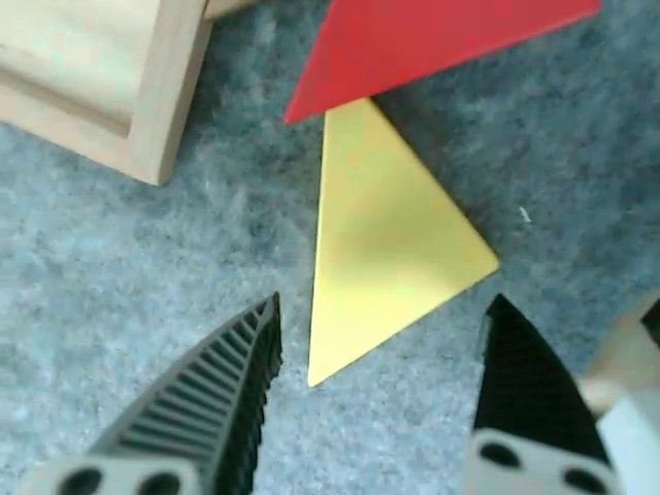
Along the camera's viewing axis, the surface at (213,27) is 110 millimeters out.
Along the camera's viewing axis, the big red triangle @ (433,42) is 97 millimeters out.
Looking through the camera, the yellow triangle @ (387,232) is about 120 millimeters away.
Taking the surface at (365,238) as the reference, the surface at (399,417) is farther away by 25 millimeters.
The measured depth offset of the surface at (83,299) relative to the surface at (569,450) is 68 millimeters.
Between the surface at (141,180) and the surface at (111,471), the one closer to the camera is the surface at (111,471).
